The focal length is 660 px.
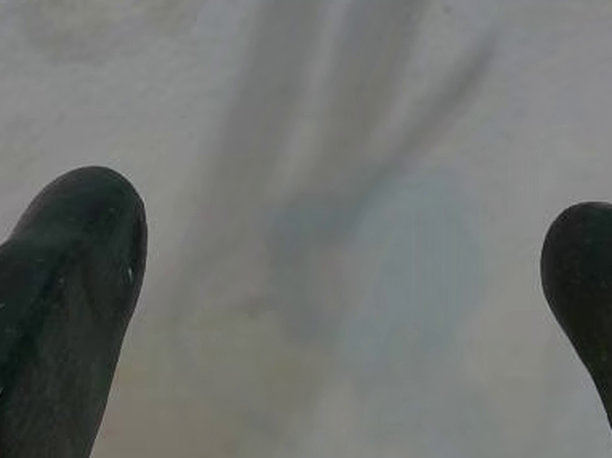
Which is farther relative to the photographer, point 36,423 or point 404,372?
point 404,372

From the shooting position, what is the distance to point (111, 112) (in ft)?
0.805

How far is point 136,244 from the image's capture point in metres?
0.098

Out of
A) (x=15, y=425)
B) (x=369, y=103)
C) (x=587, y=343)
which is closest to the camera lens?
(x=15, y=425)

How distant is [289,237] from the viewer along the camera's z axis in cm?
30.7

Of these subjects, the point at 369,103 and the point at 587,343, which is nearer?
the point at 587,343

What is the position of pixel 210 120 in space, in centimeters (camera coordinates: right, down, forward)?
(-3.8, -4.3, 26.1)

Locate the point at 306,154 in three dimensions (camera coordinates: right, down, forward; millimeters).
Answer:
(0, -33, 285)

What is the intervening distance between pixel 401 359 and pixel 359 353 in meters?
0.029

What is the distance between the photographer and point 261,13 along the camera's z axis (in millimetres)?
242

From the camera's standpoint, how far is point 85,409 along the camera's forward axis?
8.0cm

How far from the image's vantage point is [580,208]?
0.100 metres

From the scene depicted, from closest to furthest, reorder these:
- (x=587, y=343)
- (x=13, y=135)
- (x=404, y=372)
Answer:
(x=587, y=343) → (x=13, y=135) → (x=404, y=372)

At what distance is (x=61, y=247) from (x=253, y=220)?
0.726ft

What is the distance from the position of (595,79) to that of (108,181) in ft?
0.918

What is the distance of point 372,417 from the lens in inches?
15.93

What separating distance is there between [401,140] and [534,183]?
85mm

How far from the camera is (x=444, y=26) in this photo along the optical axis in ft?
0.882

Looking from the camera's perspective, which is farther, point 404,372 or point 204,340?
point 404,372

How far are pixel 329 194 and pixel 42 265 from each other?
233 millimetres

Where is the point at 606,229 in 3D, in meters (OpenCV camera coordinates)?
(0.042, 0.000, 0.092)

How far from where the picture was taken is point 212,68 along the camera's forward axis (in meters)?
0.248

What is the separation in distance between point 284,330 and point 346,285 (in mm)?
40
